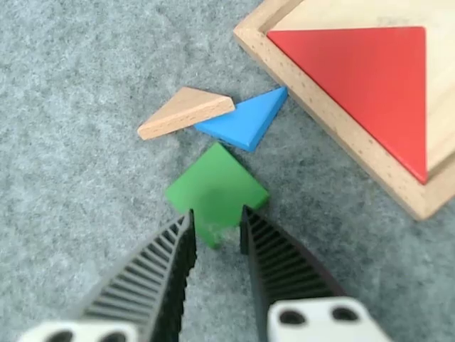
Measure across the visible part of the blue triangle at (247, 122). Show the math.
True size ≈ 2.0 cm
Endpoints: (238, 103), (258, 144)
Size in the image = sqrt((258 - 238)^2 + (144 - 103)^2) = 46 px
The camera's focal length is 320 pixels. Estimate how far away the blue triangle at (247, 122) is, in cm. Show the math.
Distance = focal length * true size / size in the image = 320 * 2.0 / 46 = 13.9 cm
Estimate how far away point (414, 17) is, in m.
0.13
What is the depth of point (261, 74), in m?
0.15
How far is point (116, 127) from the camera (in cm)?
15.8
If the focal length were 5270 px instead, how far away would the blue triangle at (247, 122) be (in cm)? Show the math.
Distance = focal length * true size / size in the image = 5270 * 2.0 / 46 = 229.1 cm
